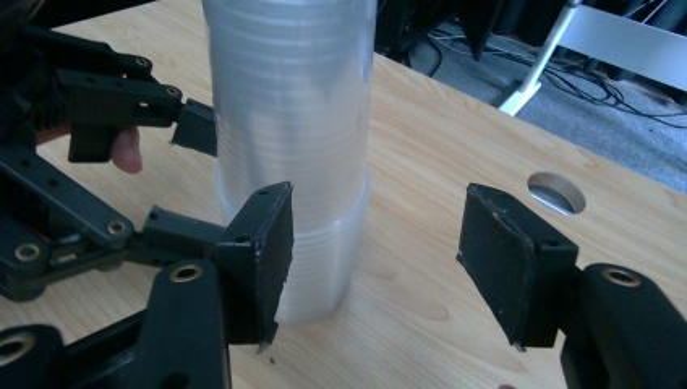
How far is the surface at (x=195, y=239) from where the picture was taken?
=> About 12.2 centimetres
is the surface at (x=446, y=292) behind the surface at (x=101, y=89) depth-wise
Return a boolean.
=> True
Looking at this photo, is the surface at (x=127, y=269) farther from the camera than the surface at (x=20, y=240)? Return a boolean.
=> True
